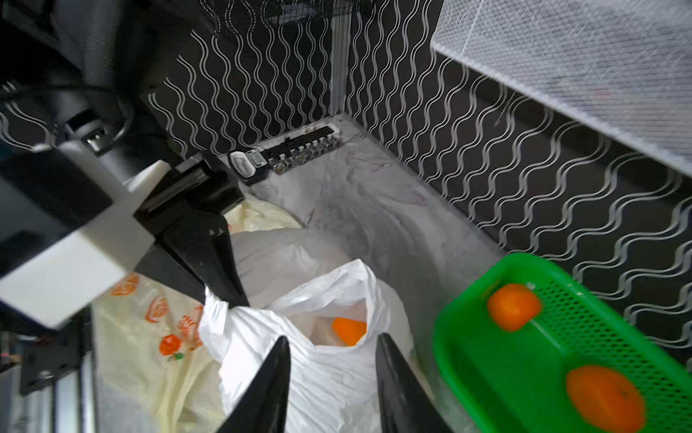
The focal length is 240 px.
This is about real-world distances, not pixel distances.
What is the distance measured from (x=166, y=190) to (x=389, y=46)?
0.631 metres

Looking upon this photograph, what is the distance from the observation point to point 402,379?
0.230 ft

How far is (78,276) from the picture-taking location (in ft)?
0.255

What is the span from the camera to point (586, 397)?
0.339 meters

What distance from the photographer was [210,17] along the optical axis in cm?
51.2

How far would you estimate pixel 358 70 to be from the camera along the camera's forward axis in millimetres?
723

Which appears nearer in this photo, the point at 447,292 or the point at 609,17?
the point at 609,17

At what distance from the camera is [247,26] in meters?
0.563

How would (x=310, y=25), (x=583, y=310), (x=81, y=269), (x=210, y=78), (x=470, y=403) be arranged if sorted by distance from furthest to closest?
(x=310, y=25) → (x=210, y=78) → (x=583, y=310) → (x=470, y=403) → (x=81, y=269)

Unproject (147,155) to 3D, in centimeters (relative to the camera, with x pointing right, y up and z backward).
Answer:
(-12.6, 3.5, -16.2)

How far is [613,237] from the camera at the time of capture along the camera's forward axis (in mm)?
392

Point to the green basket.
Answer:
[449,337]

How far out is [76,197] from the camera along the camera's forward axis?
0.076m

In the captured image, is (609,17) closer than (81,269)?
No

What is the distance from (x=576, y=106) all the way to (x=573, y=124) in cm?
16.5

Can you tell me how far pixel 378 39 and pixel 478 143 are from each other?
351 mm

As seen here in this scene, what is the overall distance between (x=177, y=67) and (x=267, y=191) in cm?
31.4

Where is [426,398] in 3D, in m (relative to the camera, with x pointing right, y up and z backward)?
(0.024, -0.047, -0.065)
